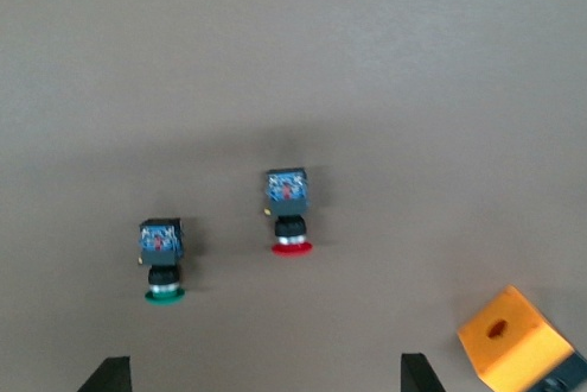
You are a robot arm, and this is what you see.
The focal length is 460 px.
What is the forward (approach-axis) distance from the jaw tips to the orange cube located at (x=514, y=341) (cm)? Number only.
20.6
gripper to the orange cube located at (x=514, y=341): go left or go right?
right
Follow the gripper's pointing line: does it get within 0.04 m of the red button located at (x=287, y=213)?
Yes.
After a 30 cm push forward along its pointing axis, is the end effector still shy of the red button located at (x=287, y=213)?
No.
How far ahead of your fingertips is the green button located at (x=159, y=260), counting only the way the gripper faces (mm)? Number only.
264
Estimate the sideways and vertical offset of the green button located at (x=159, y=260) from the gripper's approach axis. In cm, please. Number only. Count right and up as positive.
-11.5, -3.2
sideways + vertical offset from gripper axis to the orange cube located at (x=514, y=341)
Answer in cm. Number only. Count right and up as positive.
19.4, -8.7
